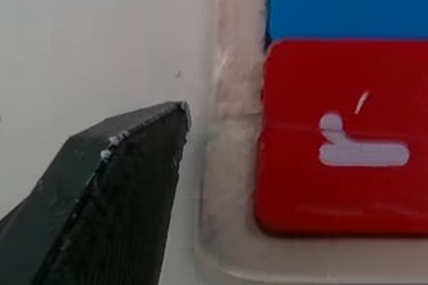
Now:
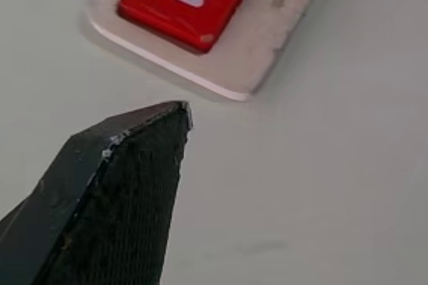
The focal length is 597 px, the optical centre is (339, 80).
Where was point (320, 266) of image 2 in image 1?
out of view
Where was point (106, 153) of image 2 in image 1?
on the gripper
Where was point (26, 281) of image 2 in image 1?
on the gripper
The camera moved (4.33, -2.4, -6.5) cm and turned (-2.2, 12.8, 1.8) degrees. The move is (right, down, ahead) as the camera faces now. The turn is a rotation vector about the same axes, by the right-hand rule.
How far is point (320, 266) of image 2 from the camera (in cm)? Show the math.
In image 1: out of view, so can't triangulate
Estimated depth ≈ 15.7 cm
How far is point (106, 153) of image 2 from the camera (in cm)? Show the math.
In image 1: it moves with the camera, so can't triangulate
Estimated depth ≈ 7.1 cm
